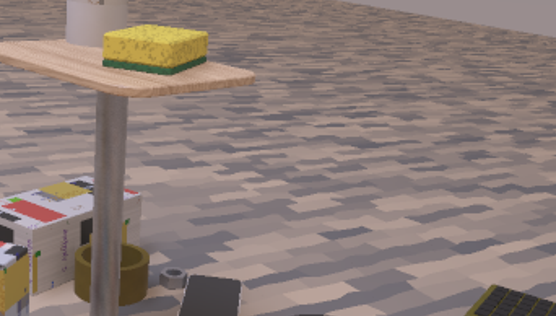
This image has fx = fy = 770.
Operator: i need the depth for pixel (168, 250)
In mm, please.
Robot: 1096mm
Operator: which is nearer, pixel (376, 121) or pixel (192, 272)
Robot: pixel (192, 272)
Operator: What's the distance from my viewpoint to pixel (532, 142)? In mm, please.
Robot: 2086mm
